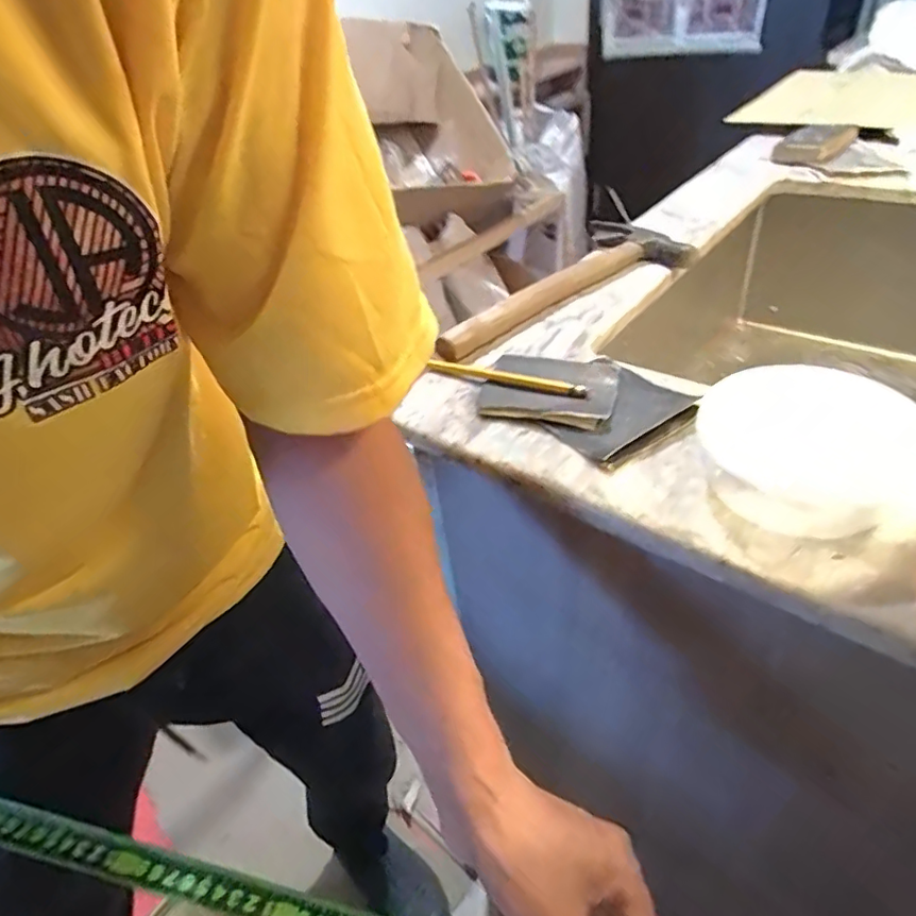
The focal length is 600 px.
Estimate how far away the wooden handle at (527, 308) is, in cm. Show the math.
Opposite edges: (438, 355), (638, 245)
Physical span ≈ 21.1 cm
Span in pixels = √((638 - 438)² + (355 - 245)²) = 228 px
Depth = focal length · physical span / span in pixels = 600 · 21.1 / 228 = 55.5 cm
